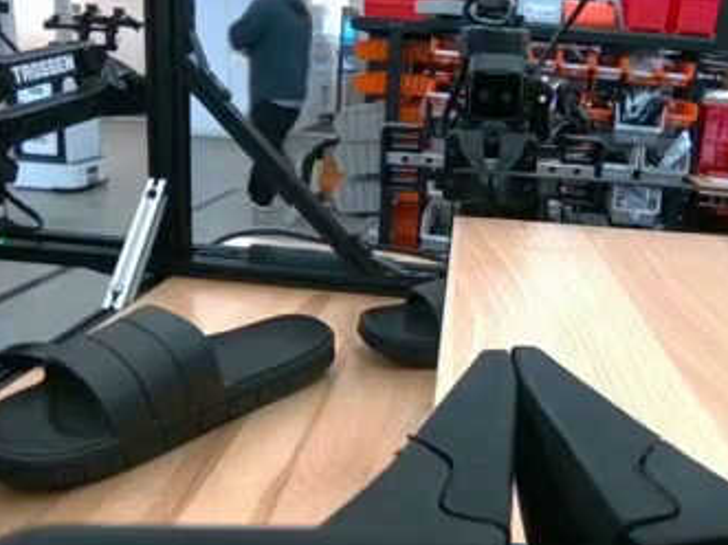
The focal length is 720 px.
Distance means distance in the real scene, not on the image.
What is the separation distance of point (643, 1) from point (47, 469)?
2124mm

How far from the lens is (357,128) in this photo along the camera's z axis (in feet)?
8.87

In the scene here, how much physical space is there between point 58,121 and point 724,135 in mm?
2086

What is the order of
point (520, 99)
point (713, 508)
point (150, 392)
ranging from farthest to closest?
point (520, 99)
point (150, 392)
point (713, 508)

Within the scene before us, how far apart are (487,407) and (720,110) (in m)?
2.46

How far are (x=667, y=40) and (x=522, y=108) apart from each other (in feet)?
5.65

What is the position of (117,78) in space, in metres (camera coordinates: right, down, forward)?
(-0.260, -0.209, 0.781)

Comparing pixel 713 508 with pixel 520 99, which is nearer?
pixel 713 508

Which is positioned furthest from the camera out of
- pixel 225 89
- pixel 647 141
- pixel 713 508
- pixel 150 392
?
pixel 647 141

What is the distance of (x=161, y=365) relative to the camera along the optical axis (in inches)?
18.16

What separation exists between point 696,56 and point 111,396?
2153mm

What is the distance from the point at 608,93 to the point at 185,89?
170.4 centimetres

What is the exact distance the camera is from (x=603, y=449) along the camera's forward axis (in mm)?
69

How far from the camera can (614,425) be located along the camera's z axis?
0.07m

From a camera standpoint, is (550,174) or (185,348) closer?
(185,348)

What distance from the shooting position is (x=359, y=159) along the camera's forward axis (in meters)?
2.72

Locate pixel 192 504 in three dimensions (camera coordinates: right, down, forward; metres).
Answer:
(-0.096, 0.131, 0.416)

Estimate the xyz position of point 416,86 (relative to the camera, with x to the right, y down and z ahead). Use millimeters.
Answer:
(190, -651, 2459)

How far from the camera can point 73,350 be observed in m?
0.46

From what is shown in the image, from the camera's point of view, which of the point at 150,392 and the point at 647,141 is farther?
the point at 647,141

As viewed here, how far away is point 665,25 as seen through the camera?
2.04 meters

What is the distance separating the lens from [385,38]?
249.3 centimetres

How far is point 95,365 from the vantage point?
0.45 metres
